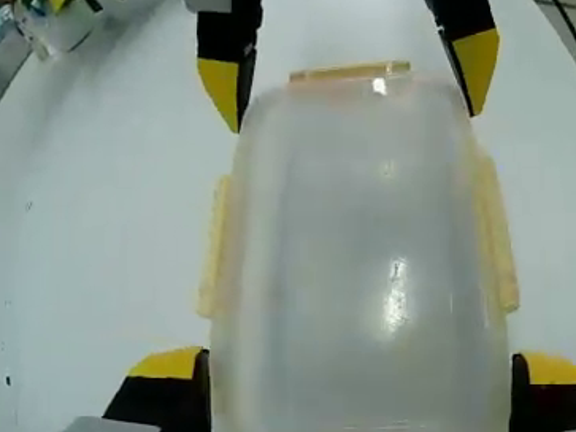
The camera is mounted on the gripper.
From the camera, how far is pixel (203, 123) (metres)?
0.276 m
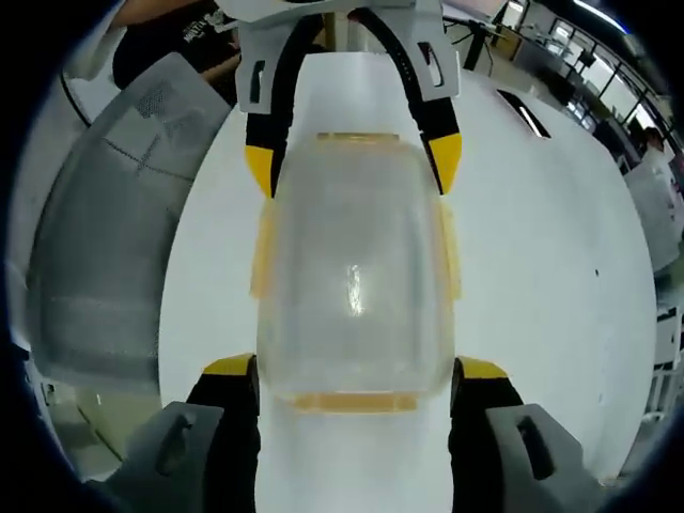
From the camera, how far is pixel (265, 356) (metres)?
0.144 m
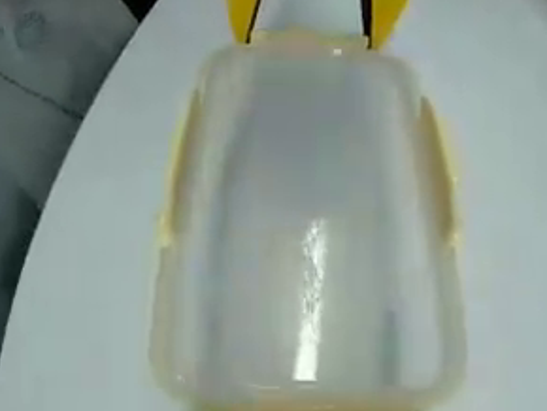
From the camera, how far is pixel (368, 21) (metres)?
0.186 m
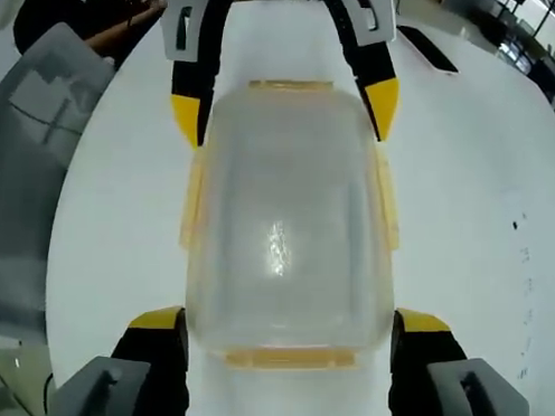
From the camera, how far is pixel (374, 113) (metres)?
0.122 m
